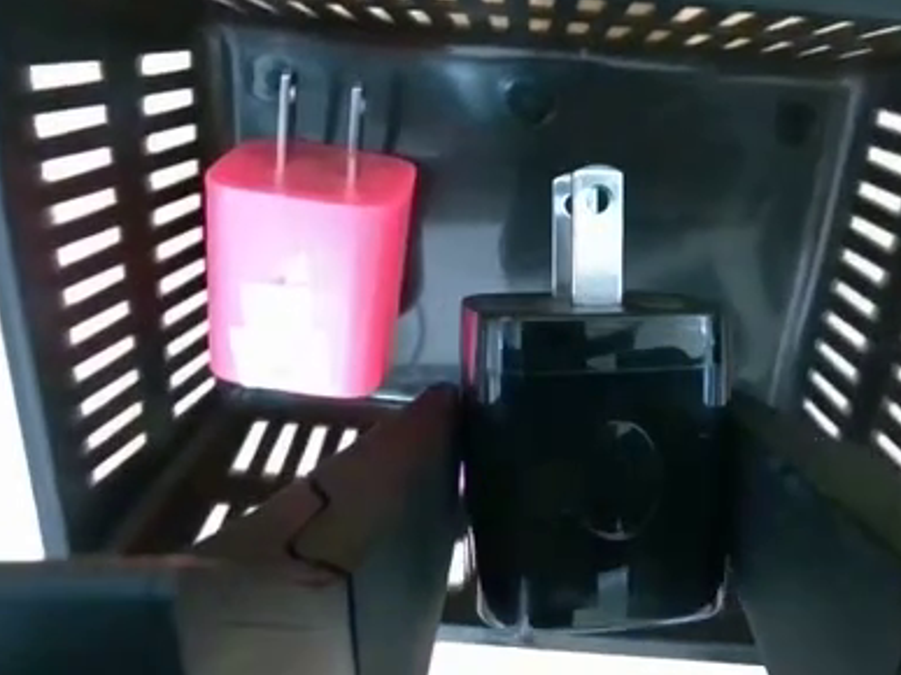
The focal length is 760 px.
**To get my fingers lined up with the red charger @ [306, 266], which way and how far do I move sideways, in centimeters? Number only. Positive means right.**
-4.7

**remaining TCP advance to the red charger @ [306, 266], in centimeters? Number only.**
2.6

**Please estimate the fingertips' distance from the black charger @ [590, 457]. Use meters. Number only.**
0.022

